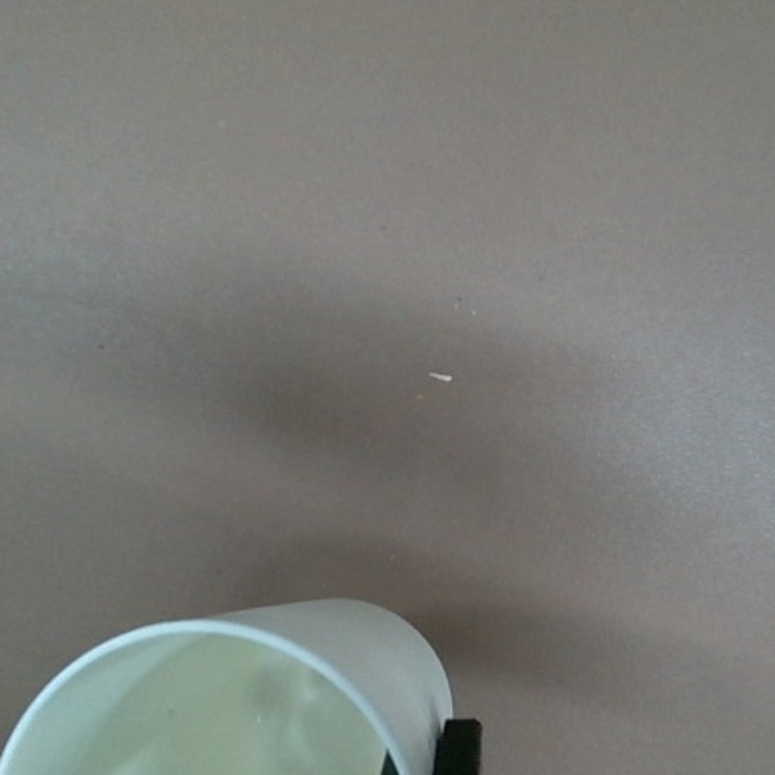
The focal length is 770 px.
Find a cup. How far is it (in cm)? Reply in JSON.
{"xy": [246, 718], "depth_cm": 20.4}
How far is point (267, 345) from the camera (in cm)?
22.7
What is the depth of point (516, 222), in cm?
22.0
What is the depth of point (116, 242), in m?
0.228
